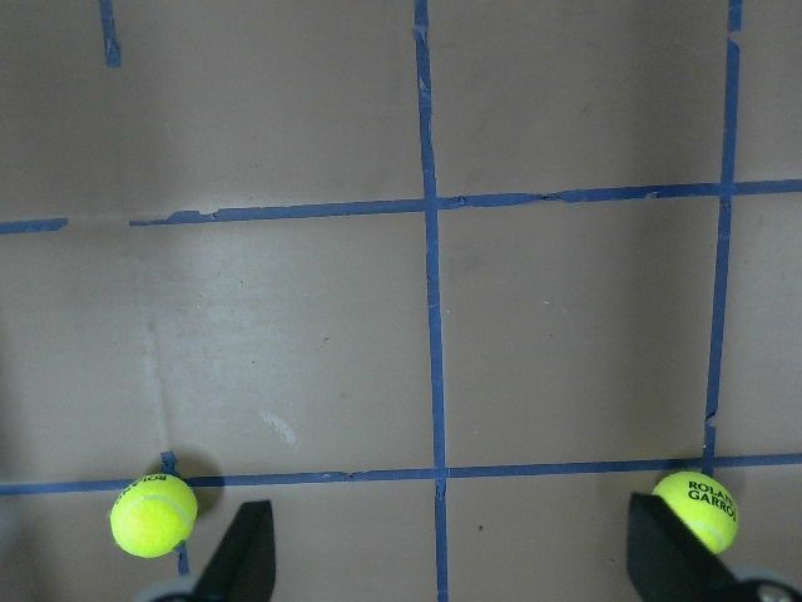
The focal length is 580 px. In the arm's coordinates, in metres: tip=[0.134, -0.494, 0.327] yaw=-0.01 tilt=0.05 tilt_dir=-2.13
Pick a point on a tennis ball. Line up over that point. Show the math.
Tennis ball: pixel (154, 513)
Where the gripper would land: (428, 309)
Gap right in the picture ≈ -0.226 m
Gap up in the picture ≈ -0.157 m
Picture right, in the arm's axes = (cos(yaw), sin(yaw)) = (cos(-0.01), sin(-0.01)) = (1.000, -0.010)
Picture up, in the arm's axes = (-sin(yaw), cos(yaw)) = (0.010, 1.000)
Move = gap right × picture right + gap up × picture up = -0.226 × (1.000, -0.010) + (-0.157) × (0.010, 1.000) = (-0.228, -0.155) m
New position = tip + move = (0.134, -0.494) + (-0.228, -0.155) = (-0.094, -0.649) m
Length of the move = √((-0.228)² + (-0.155)²) = 0.276 m
Lined up before moving (within 0.02 m)? 0.276 ≥ 0.02, so no
